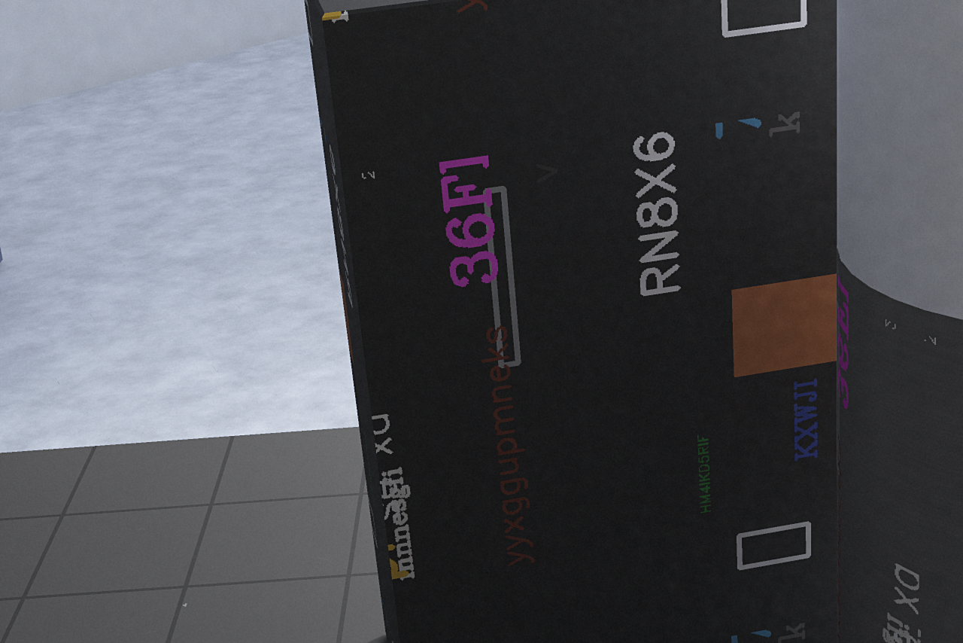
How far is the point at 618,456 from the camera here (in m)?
0.434

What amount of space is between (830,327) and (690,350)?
3.8 cm

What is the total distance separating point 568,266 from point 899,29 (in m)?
0.129

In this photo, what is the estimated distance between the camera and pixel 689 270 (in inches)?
16.43

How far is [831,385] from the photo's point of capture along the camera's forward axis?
438mm

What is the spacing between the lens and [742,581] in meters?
0.456

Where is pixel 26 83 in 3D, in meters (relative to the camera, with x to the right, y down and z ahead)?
(-0.989, -0.518, 3.629)

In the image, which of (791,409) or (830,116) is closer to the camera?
(830,116)

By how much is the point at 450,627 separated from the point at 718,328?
0.350 ft

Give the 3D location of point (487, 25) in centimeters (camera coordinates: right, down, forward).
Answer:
(0.1, -6.8, 38.4)

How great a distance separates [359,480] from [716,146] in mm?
238

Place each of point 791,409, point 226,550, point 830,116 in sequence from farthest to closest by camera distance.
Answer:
point 226,550
point 791,409
point 830,116

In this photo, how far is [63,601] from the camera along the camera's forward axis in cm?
54.0

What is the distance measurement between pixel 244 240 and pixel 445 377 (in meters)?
2.343

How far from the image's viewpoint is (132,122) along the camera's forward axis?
343.5 centimetres

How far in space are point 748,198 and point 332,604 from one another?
0.651 ft

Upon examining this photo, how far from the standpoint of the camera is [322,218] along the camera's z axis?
109.82 inches

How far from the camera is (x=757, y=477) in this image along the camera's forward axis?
444 mm

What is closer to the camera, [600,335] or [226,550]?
[600,335]

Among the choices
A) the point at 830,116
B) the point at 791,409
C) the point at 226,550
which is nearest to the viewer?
the point at 830,116

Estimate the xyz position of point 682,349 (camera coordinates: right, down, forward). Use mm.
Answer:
(51, 7, 426)

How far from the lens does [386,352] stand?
410 mm
